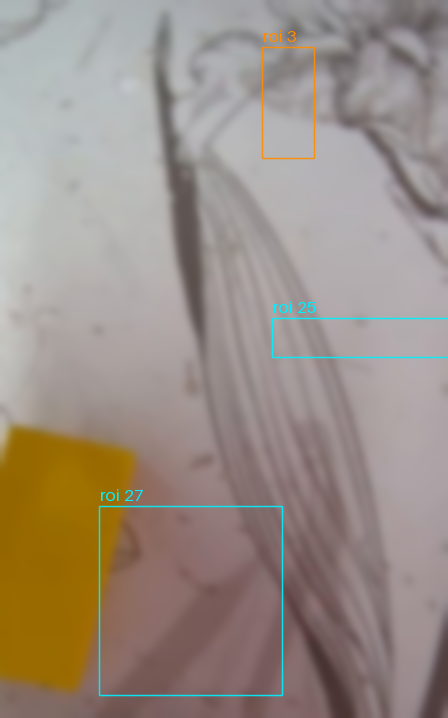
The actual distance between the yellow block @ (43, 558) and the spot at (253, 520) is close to 5 cm.
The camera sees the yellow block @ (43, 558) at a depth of 13 cm.
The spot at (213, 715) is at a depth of 13 cm.
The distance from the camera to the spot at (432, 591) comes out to 15 cm.
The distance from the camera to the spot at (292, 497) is 15 cm.
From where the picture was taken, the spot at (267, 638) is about 14 cm away.
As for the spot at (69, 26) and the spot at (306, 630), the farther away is the spot at (69, 26).
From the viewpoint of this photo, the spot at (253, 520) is 15 cm away.
